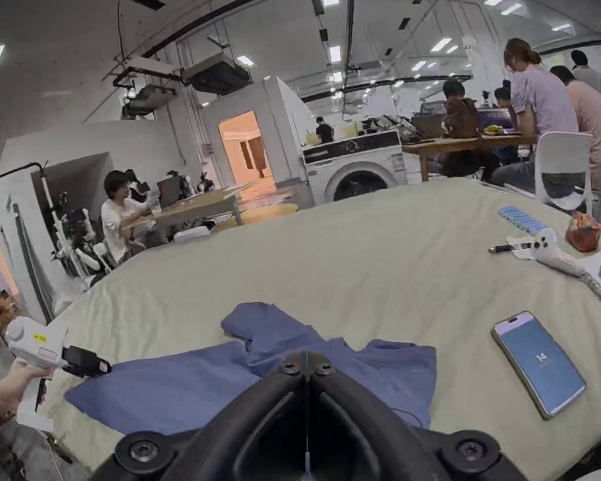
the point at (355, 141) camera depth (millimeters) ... 1270
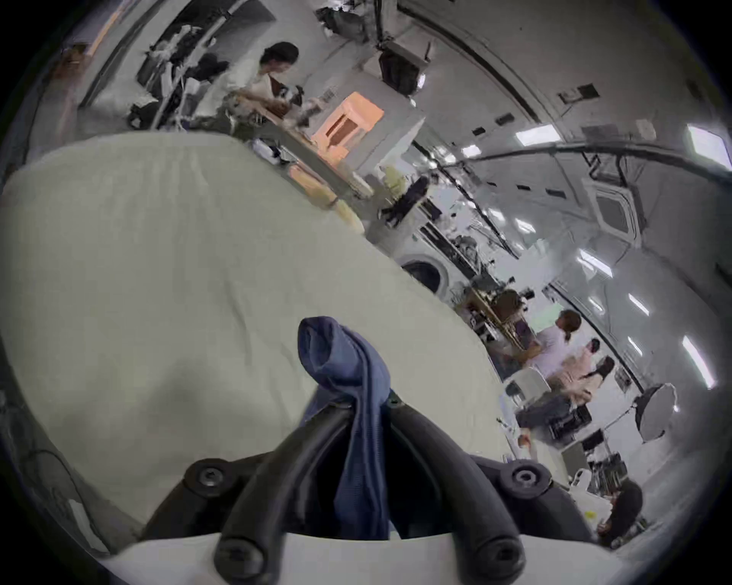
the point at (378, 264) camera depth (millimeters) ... 850
